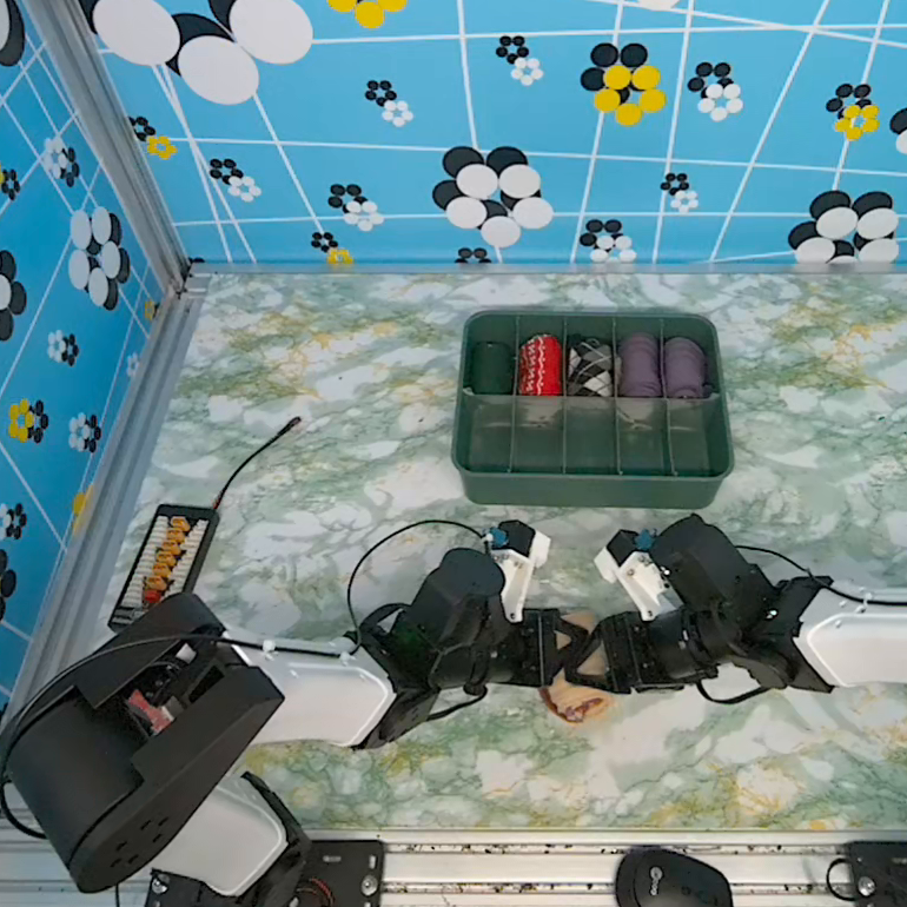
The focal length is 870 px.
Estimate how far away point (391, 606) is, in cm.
72.2
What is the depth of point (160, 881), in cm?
75.2
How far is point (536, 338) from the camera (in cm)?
106.8
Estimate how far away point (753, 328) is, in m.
1.159
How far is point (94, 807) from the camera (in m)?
0.432
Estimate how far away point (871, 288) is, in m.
1.205
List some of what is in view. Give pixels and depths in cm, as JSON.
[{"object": "dark green rolled sock", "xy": [492, 364], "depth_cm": 105.0}, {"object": "black white argyle rolled sock", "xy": [589, 359], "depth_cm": 104.4}, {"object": "black computer mouse", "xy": [660, 888], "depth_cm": 72.7}, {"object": "dark purple rolled sock", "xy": [683, 357], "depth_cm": 104.6}, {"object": "red rolled sock", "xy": [542, 357], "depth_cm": 104.9}]
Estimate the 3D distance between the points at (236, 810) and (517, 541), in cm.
33.4
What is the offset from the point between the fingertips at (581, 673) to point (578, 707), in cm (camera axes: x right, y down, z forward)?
-0.4, 2.2, -2.7
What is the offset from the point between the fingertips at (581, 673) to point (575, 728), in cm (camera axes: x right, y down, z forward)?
-0.7, 4.7, -1.6
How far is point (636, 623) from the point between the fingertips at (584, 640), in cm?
9.7
